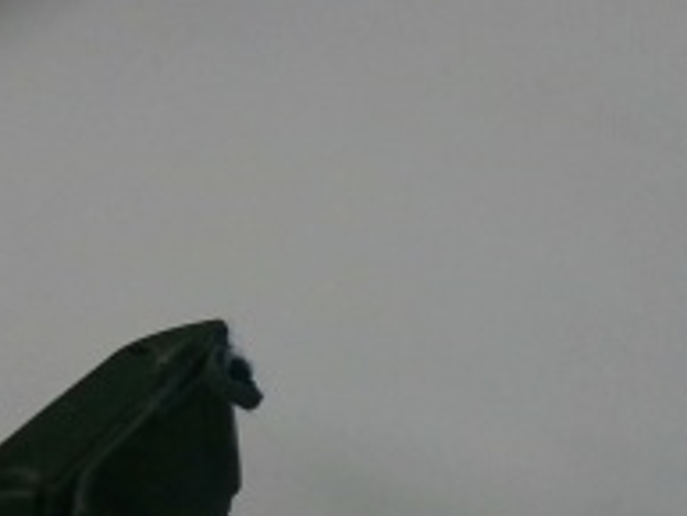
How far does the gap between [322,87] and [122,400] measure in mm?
276

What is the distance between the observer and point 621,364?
0.208 meters

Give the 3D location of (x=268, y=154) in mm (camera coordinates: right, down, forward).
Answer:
(-27, -39, 310)

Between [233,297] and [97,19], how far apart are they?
222mm

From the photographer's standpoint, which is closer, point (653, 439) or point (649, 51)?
point (653, 439)

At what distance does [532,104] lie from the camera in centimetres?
30.8

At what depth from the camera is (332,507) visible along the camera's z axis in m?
0.194

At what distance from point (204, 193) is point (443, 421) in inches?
5.38

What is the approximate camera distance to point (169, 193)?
30.2 cm

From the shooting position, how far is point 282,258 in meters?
0.266

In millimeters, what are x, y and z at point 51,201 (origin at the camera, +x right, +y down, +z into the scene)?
(-103, -20, 309)

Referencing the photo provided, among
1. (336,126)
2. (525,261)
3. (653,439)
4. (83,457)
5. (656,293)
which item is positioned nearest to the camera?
(83,457)

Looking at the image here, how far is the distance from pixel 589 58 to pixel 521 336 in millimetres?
161

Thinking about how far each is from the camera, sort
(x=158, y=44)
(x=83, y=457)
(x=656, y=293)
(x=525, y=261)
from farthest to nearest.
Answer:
(x=158, y=44), (x=525, y=261), (x=656, y=293), (x=83, y=457)

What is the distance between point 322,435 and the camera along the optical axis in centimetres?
21.0

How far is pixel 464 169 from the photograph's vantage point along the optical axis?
28.5 centimetres

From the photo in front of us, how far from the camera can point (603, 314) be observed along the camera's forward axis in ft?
0.730

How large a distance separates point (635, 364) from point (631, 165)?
0.093m

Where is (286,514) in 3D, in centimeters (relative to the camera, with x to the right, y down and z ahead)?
(-1.4, 6.4, 19.5)

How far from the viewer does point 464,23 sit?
364 mm

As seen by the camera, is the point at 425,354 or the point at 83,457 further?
the point at 425,354

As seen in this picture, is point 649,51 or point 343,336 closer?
point 343,336

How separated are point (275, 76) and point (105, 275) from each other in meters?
0.125
